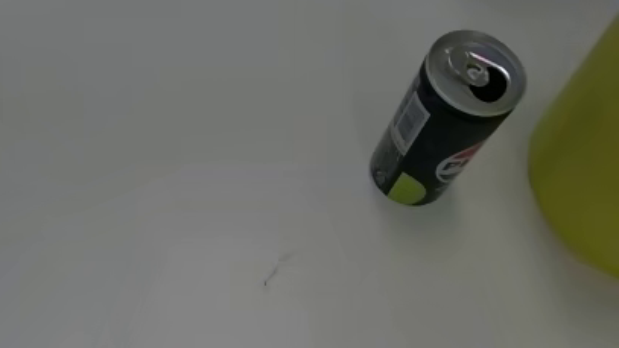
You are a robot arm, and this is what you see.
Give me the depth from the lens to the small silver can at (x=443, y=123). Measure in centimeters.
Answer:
30.2 centimeters, roughly.
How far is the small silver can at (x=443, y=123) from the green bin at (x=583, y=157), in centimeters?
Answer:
That's roughly 10.3 centimeters.
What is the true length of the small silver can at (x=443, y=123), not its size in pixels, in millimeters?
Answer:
Around 108 millimeters long.
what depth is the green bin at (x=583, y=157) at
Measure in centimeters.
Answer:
I'd say 34.2 centimeters.
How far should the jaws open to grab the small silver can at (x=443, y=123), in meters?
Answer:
Maybe 0.049 meters.
